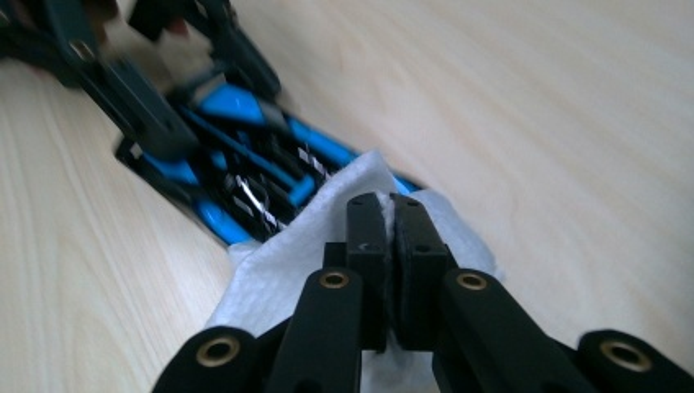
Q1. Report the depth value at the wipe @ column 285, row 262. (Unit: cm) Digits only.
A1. 9.6

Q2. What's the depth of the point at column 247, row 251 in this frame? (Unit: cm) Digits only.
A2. 13.1

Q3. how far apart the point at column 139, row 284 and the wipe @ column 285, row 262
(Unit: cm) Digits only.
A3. 9.5

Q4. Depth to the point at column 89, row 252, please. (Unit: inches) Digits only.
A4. 6.4

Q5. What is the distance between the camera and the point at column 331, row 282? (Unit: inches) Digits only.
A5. 2.7

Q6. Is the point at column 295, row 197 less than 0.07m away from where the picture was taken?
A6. No.

